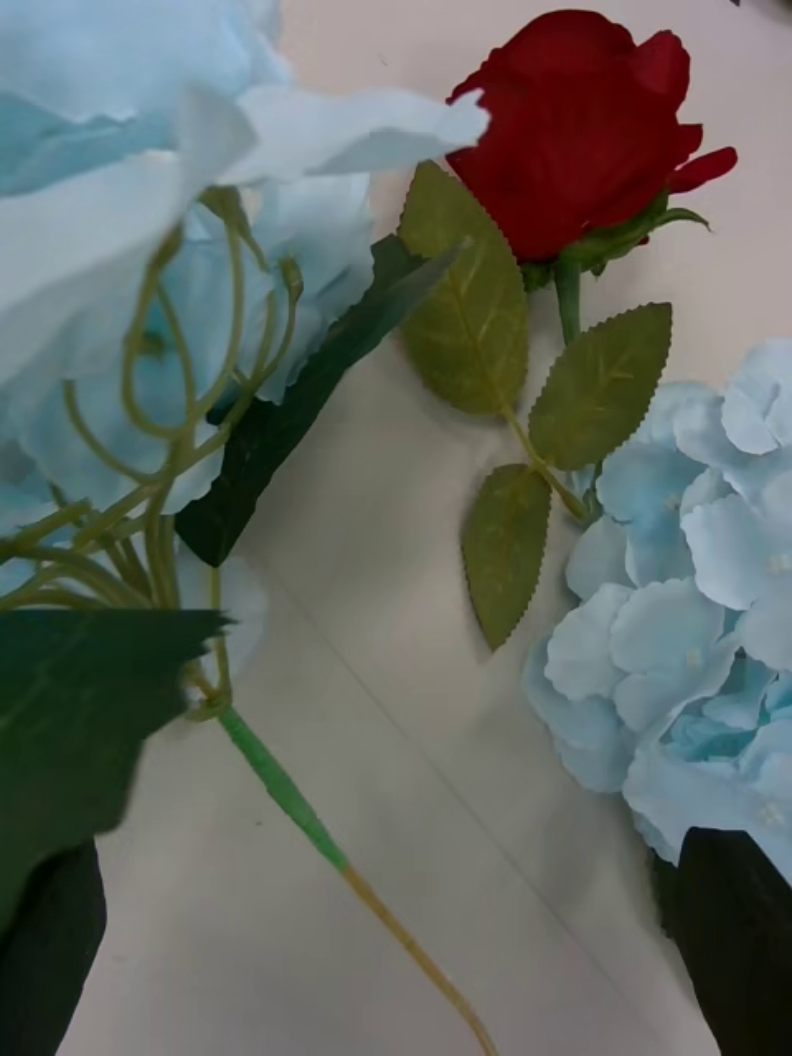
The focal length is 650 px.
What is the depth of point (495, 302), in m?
0.20
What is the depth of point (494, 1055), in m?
0.18
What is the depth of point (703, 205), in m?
0.29
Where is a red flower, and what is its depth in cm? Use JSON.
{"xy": [578, 124], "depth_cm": 17.2}
